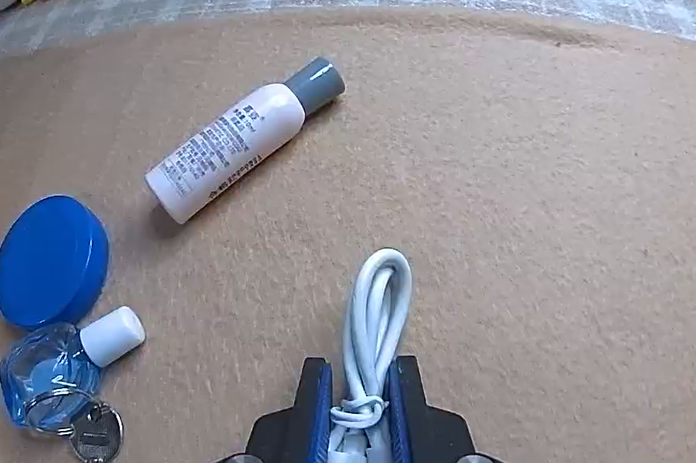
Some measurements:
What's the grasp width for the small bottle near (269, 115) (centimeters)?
about 2 cm
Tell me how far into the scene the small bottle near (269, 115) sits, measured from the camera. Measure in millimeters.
about 150 mm
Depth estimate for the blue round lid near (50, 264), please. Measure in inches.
about 6 in
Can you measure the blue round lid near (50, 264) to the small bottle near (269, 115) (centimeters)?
about 9 cm
